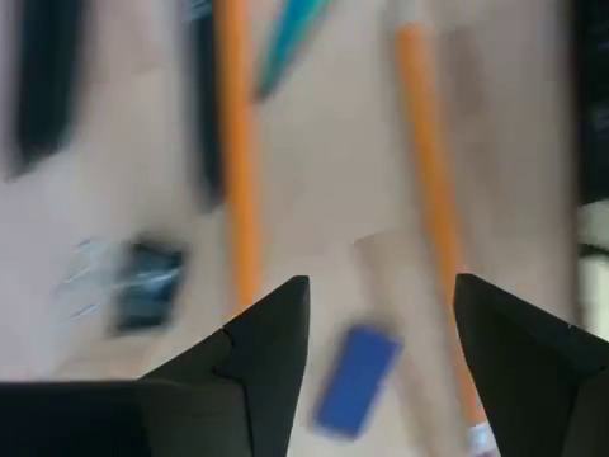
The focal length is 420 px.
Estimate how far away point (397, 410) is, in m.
0.174
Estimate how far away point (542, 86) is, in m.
0.155
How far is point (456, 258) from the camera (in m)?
0.164
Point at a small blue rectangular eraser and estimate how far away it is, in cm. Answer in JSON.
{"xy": [369, 353], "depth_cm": 16.1}
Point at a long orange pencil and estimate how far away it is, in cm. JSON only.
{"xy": [420, 100], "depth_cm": 15.2}
